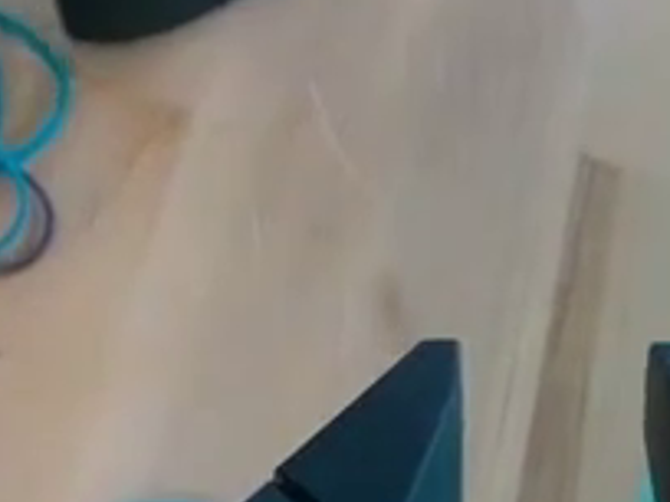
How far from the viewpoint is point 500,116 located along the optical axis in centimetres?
24.7

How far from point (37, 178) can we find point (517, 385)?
0.111m

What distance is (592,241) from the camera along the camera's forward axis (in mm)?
238

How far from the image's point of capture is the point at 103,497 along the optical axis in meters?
0.216

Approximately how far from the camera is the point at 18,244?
232mm

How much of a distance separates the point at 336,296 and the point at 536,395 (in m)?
0.048

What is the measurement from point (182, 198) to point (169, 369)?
0.037m

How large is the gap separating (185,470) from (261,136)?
7.4 centimetres

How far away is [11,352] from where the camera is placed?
22.5cm

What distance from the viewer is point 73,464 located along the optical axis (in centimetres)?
21.8

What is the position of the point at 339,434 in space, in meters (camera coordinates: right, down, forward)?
(0.001, 0.014, 0.083)

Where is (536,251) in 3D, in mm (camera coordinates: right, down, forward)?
(46, 0, 236)

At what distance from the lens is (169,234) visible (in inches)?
9.24

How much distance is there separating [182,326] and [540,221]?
0.267 feet

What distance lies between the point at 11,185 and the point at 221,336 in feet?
0.181

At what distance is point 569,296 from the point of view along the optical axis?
0.233 metres

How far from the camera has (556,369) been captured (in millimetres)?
228

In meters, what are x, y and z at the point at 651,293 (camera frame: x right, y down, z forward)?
(0.071, 0.010, 0.234)
